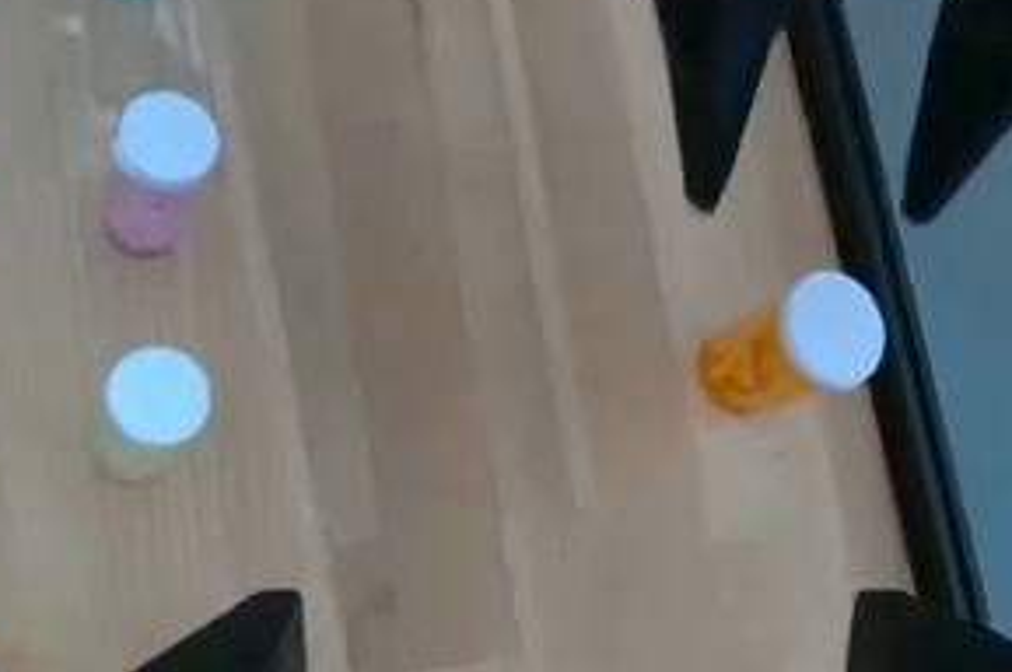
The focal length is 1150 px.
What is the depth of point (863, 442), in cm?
51.2
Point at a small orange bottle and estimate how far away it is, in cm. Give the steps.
Pixel: (803, 348)
Edges: (718, 405), (873, 303)
Size in the image = √((873 - 718)² + (405 - 303)²) = 186 px
True size ≈ 7.5 cm
Depth = focal length · true size / size in the image = 1150 · 7.5 / 186 = 46.4 cm
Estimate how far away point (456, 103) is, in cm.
47.2
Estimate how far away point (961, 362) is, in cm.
170.2
